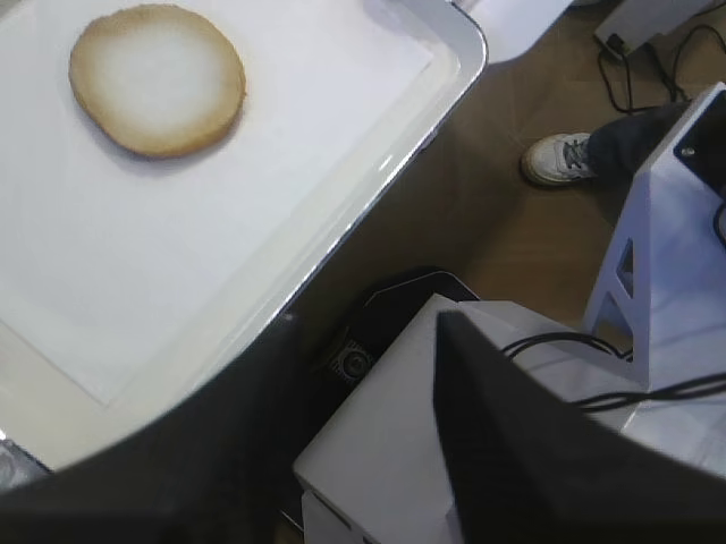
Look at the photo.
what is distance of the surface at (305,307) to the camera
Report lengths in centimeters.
Maybe 118.0 centimeters.

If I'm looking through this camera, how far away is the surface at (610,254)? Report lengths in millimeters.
That's 538 millimeters.

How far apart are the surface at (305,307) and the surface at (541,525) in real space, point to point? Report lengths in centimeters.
Around 113.5 centimeters, point to point.

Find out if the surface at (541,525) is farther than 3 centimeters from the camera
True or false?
True

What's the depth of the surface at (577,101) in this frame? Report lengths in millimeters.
It's roughly 1403 millimeters from the lens.

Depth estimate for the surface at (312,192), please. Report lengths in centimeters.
About 35.6 centimeters from the camera.

